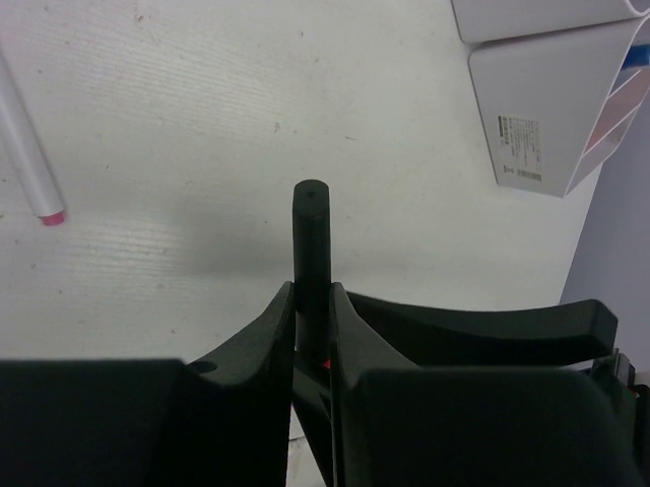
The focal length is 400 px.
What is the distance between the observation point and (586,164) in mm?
371

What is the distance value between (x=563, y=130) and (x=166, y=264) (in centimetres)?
32.1

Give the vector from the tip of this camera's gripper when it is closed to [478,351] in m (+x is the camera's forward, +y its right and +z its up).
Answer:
(0.011, 0.068, -0.018)

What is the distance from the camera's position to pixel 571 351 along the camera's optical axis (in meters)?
0.14

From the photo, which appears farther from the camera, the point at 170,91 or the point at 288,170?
the point at 288,170

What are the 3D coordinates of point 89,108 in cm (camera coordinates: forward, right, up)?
(22.1, -13.6, 7.8)

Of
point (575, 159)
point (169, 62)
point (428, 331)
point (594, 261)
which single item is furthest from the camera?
point (594, 261)

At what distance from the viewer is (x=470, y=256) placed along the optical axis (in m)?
0.43

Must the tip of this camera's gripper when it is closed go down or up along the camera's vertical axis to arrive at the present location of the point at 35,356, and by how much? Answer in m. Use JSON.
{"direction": "down", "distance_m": 0.043}

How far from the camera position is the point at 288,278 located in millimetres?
317

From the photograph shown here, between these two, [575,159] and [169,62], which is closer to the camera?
[169,62]

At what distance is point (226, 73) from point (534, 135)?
0.856ft

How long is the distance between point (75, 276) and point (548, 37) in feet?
1.19

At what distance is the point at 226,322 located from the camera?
0.30 m

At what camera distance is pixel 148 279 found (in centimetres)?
26.1

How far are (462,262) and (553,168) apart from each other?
4.96 inches

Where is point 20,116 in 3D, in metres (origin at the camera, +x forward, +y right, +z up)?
(0.202, -0.160, 0.067)

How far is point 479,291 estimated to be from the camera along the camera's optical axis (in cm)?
45.0

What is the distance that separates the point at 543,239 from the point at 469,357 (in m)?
0.39

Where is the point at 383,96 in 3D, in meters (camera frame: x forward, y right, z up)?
(0.318, 0.042, 0.121)

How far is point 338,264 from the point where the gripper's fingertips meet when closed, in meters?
0.19

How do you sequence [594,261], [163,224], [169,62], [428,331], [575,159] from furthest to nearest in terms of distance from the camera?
[594,261] > [575,159] > [163,224] > [169,62] > [428,331]

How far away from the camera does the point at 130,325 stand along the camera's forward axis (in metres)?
0.26

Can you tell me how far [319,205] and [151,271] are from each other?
17.7 centimetres

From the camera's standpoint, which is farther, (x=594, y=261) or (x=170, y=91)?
(x=594, y=261)

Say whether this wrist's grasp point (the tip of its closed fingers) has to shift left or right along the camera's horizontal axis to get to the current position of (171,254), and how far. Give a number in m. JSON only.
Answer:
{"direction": "left", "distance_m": 0.099}

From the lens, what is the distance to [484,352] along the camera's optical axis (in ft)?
0.52
